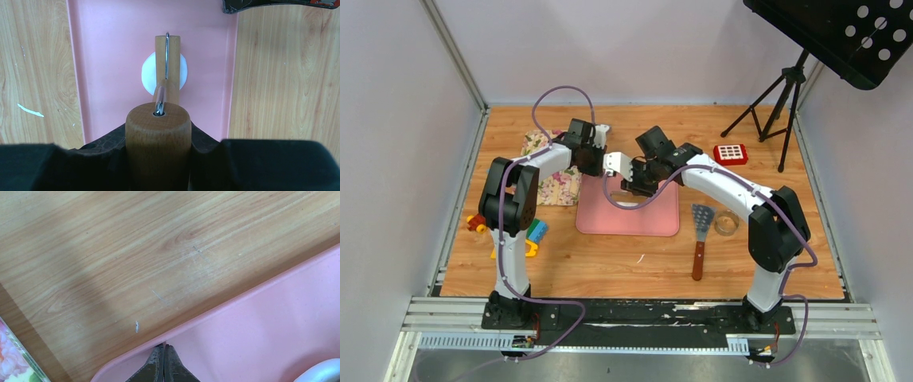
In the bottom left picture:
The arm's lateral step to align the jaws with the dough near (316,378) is 4.1 in right.
